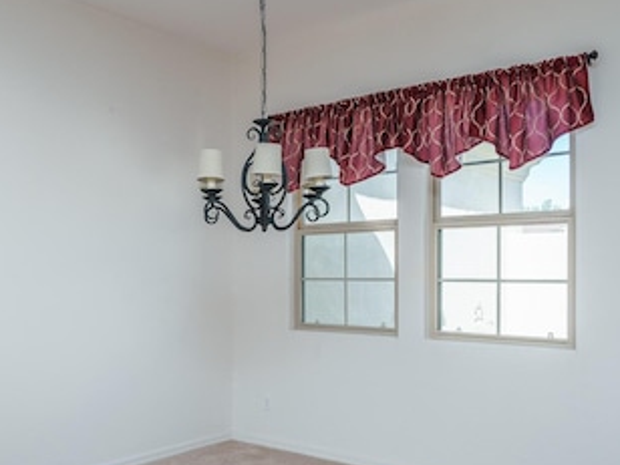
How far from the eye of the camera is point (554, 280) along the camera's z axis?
404 cm

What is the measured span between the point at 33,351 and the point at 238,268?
6.14 feet

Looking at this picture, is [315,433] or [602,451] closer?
[602,451]

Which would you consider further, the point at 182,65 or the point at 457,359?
the point at 182,65

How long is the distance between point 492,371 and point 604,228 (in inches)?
40.0

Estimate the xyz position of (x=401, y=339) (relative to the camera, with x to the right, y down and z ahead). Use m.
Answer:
(0.58, 0.70, 4.48)

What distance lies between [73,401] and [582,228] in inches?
124

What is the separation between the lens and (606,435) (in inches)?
148

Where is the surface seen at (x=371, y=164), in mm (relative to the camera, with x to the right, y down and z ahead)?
(384, -436, 4520)

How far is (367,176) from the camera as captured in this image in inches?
178

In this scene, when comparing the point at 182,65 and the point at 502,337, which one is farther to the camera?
the point at 182,65

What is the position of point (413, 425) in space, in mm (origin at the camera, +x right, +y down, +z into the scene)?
(653, 1241, 4393)

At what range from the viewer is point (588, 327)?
385 cm

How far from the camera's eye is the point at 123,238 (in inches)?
178

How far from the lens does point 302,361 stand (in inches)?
195

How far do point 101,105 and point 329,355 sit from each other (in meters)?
2.30

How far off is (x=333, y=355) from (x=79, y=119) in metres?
2.33

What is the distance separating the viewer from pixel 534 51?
13.5ft

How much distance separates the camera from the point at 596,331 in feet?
12.6

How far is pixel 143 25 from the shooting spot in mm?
4715

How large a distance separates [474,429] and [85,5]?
3589 mm
